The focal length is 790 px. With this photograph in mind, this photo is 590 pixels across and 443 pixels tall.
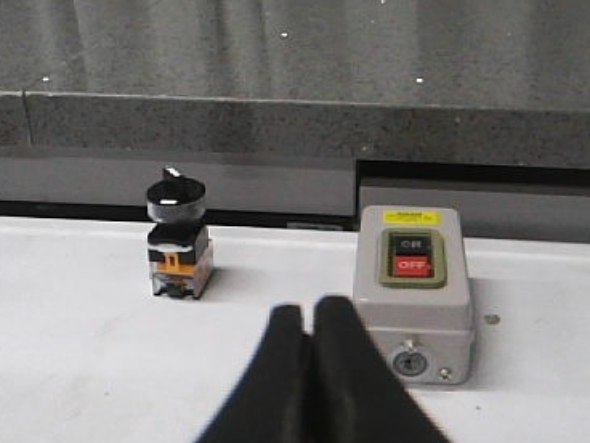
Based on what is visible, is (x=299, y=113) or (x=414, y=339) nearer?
(x=414, y=339)

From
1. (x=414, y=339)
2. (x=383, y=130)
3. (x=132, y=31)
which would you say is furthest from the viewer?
(x=132, y=31)

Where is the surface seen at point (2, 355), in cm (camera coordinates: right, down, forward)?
(-15.6, 7.0, 43.5)

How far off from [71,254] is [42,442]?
171 millimetres

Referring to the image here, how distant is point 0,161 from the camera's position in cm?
56.8

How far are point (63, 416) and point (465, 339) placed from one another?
196 mm

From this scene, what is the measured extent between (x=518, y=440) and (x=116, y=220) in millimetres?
325

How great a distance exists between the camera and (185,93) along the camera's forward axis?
0.52m

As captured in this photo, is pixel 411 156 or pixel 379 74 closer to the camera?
pixel 411 156

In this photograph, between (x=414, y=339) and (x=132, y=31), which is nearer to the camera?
(x=414, y=339)

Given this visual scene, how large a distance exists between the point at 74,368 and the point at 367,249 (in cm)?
16.5

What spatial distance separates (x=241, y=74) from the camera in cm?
55.4

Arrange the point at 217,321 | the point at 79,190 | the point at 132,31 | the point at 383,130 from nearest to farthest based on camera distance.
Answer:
the point at 217,321 → the point at 383,130 → the point at 79,190 → the point at 132,31

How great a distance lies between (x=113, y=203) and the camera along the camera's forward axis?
57.2cm

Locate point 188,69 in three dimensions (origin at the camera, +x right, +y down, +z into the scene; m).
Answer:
(-0.078, -0.110, 0.567)

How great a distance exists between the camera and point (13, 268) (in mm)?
511

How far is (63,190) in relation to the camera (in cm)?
57.3

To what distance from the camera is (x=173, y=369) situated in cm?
42.1

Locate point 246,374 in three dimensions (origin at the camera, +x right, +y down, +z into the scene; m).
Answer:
(-0.006, 0.017, 0.092)

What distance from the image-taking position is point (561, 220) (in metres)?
0.52

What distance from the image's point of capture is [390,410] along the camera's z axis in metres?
0.08

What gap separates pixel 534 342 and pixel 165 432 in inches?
7.80

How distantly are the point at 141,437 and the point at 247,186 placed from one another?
213 mm
